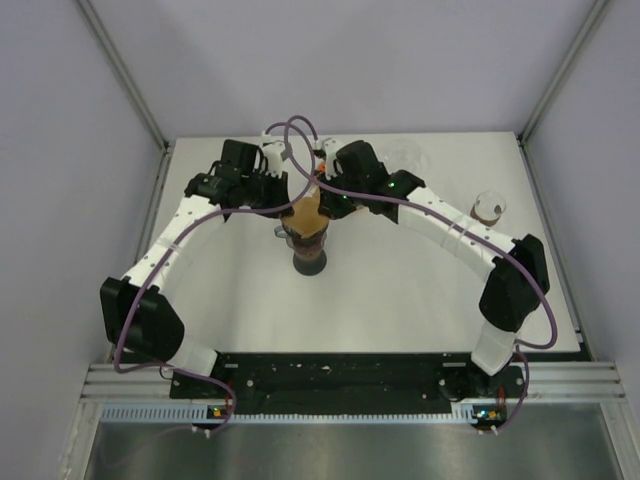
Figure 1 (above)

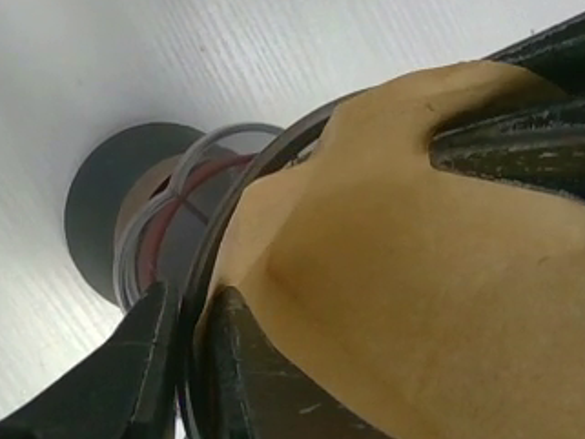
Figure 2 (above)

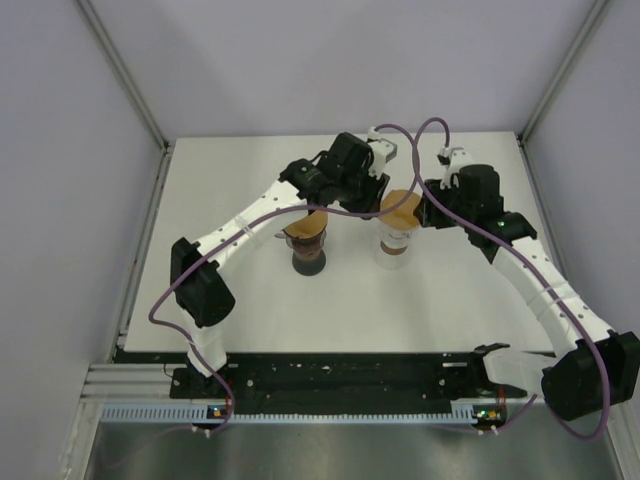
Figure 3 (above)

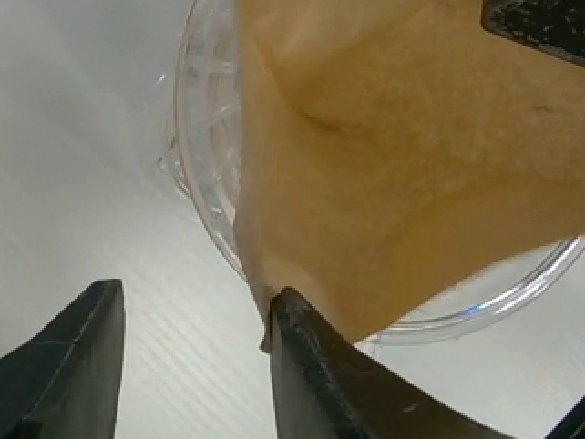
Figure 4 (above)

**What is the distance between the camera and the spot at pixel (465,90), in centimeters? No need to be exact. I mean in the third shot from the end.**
14

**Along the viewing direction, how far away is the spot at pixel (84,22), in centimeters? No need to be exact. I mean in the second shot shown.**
31

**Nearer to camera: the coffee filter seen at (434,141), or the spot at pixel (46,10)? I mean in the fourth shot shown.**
coffee filter seen at (434,141)

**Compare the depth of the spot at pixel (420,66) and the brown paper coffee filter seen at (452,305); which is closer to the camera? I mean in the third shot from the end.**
brown paper coffee filter seen at (452,305)

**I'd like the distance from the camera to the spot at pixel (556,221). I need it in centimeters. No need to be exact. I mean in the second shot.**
17

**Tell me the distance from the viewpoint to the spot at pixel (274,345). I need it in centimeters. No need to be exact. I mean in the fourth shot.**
14

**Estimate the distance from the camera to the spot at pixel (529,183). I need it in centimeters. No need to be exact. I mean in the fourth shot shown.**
17

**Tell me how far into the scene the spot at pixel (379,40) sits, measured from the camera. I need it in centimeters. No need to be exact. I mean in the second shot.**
37

